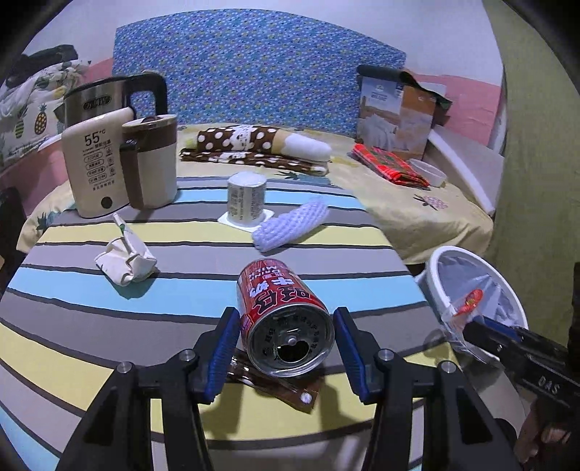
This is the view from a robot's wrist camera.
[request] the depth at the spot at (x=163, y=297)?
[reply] ~18.4 centimeters
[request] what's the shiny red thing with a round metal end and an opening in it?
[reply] a drink can
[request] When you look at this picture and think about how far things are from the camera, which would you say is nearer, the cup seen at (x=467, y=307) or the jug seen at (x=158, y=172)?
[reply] the cup
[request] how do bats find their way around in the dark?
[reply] many bats make high-pitched sounds and listen for the echoes.
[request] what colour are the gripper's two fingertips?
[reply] blue
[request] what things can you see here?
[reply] a can, a crumpled tissue, a brown wrapper, a kettle, a mug, a bin and a box
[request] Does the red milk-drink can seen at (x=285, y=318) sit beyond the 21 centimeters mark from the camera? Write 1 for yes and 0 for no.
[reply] 0
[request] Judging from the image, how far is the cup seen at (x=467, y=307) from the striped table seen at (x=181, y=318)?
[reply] ~23.8 centimeters
